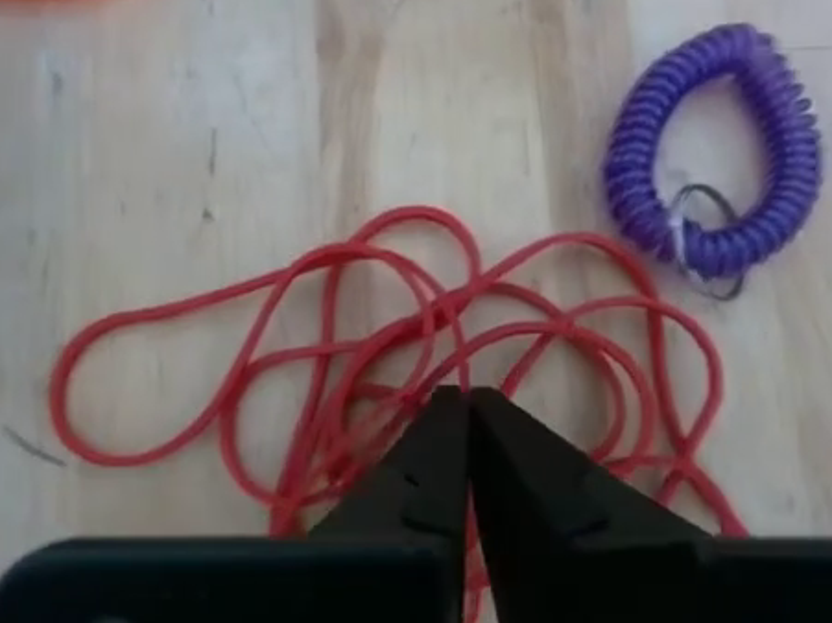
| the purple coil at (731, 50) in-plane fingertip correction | right 6.2 centimeters, up 6.3 centimeters |
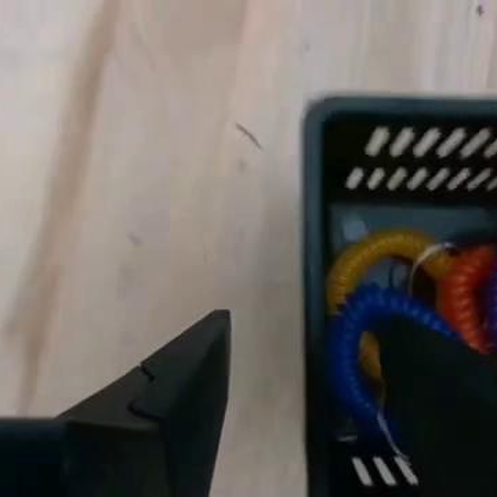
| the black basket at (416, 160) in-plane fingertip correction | right 3.4 centimeters, up 3.5 centimeters |
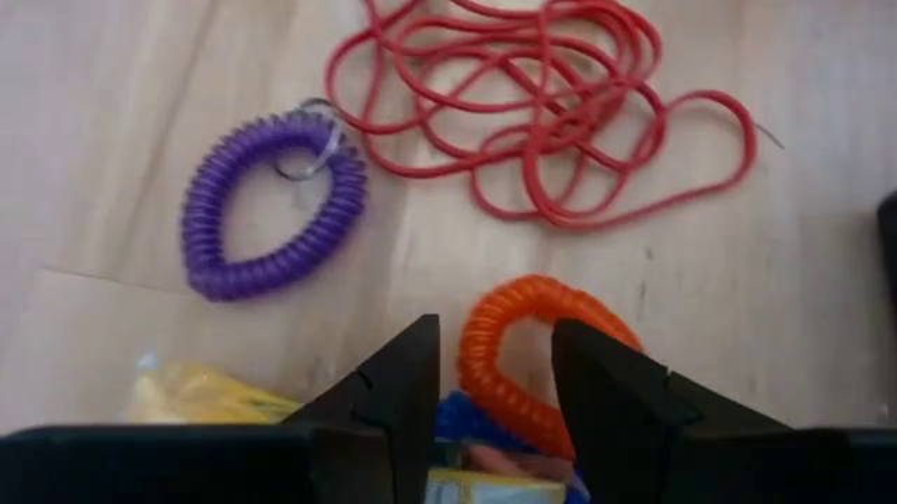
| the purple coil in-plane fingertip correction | left 6.8 centimeters, up 0.9 centimeters |
